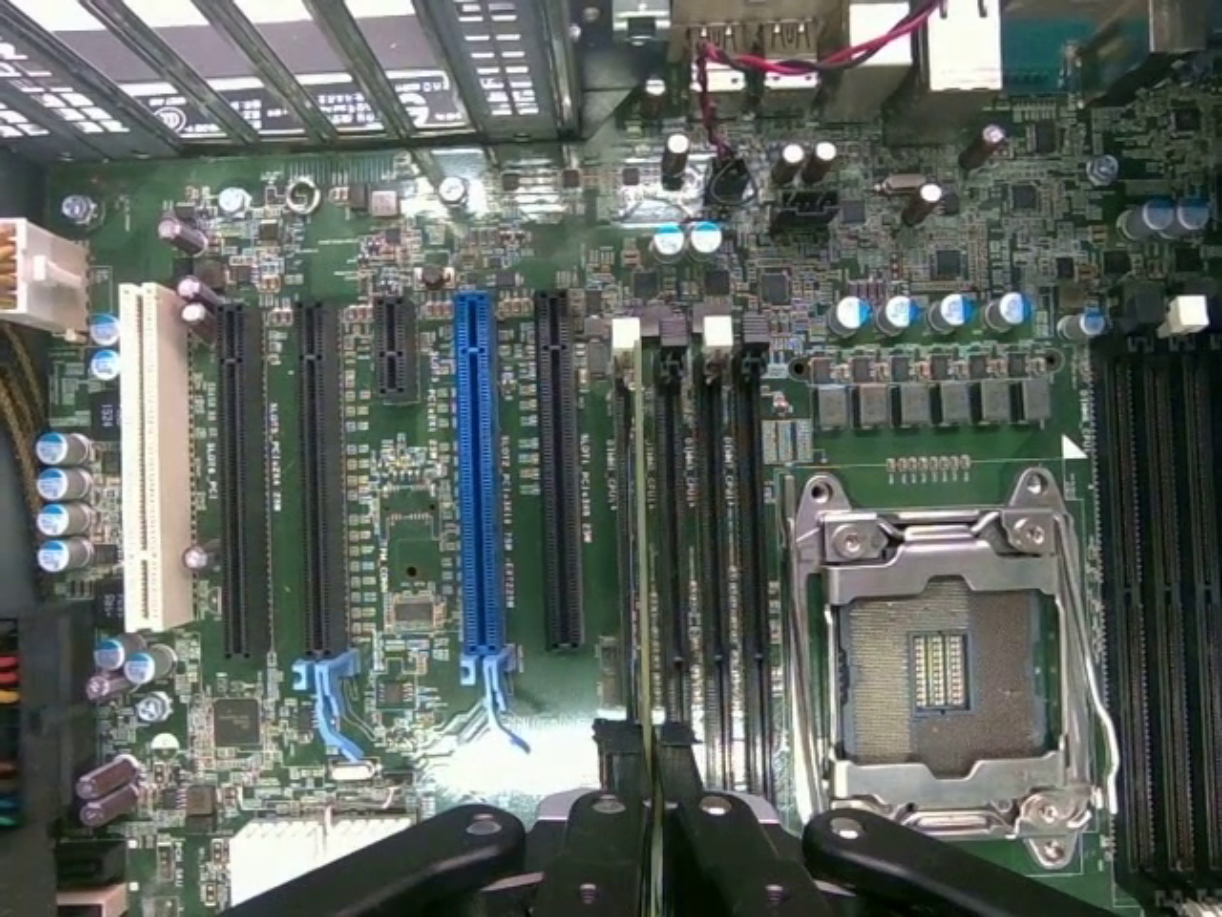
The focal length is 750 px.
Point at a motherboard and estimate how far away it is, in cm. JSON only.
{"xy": [451, 472], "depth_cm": 19.6}
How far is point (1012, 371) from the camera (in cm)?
19.5
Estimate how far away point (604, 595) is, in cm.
19.5
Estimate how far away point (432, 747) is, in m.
0.194
